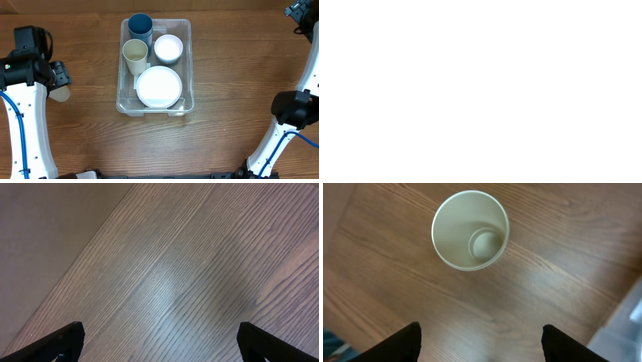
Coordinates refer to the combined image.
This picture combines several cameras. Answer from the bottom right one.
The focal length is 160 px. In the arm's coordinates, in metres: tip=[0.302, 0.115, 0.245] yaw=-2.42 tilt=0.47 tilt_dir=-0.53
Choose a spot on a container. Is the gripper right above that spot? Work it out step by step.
Container: at (627, 327)
Where the gripper would land: (501, 288)
Error right in the picture ≈ 0.239 m
Error up in the picture ≈ -0.066 m
Picture right, in the arm's axes = (cos(yaw), sin(yaw)) = (cos(-2.42), sin(-2.42)) = (-0.751, -0.661)
Picture up, in the arm's axes = (-sin(yaw), cos(yaw)) = (0.661, -0.751)
Move = error right * picture right + error up * picture up = 0.239 * (-0.751, -0.661) + (-0.066) * (0.661, -0.751) = (-0.223, -0.108) m
Target = tip + move = (0.302, 0.115) + (-0.223, -0.108) = (0.079, 0.007) m
Distance to move = sqrt((-0.223)^2 + (-0.108)^2) = 0.248 m
Lined up (within 0.02 m)? 0.248 >= 0.02, so no
